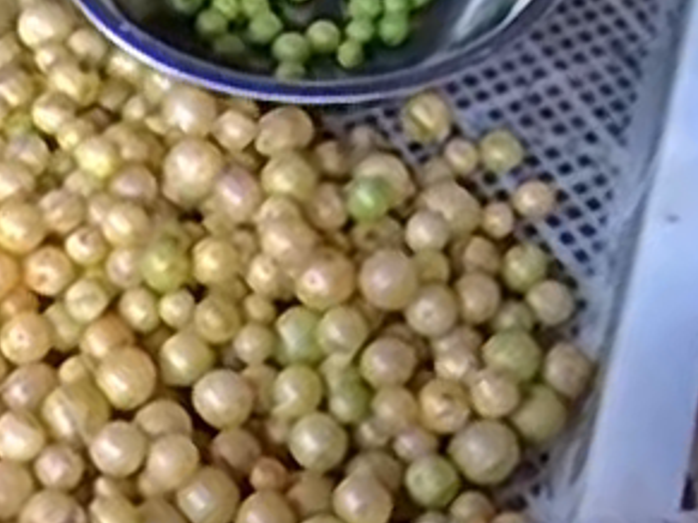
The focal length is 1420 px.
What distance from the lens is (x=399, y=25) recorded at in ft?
1.709

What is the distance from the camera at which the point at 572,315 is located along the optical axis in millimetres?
459

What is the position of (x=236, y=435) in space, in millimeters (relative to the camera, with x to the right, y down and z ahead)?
(-33, 50, 407)

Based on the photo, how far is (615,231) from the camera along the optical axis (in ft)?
1.585

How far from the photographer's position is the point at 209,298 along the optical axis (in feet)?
1.419

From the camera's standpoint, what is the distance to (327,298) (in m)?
0.428

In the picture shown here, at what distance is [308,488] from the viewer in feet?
1.326

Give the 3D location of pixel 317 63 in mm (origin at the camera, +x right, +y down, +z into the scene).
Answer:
(-12, -72, 518)

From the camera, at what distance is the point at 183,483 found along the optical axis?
0.392 meters

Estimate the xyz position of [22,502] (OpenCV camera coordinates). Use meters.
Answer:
(-0.089, 0.066, 0.385)

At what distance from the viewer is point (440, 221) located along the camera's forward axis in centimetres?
46.0

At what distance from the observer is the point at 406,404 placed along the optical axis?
41.4 cm

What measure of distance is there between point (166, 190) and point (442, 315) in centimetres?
9.5

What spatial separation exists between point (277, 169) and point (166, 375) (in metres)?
0.075

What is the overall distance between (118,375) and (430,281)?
0.331ft

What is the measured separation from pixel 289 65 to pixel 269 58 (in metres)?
0.012
